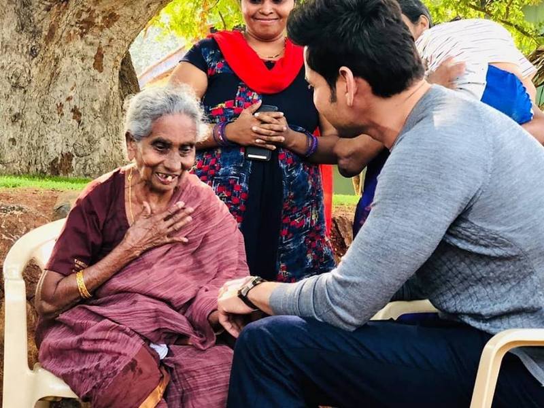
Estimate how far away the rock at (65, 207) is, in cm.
503.5
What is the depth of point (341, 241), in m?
5.711
